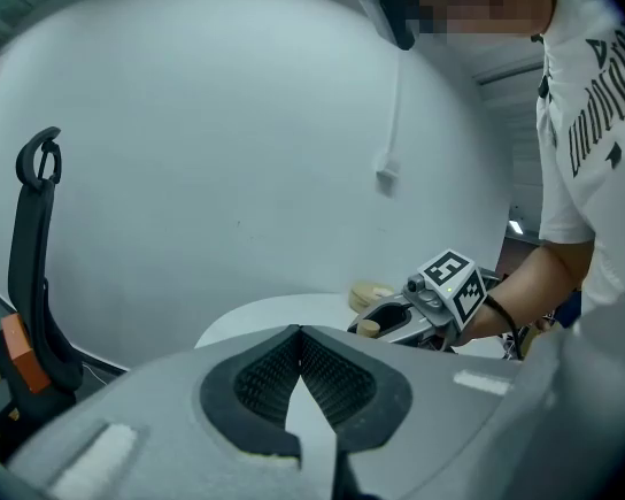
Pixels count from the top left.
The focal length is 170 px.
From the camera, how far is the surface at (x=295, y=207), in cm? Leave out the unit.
61.4

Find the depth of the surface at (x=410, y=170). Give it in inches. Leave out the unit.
29.5

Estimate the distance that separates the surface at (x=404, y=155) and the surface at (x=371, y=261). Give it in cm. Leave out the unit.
53.1

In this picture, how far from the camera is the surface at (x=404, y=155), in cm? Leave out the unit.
72.0

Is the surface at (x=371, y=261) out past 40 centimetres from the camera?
yes

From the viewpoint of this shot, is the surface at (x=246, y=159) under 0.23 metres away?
no

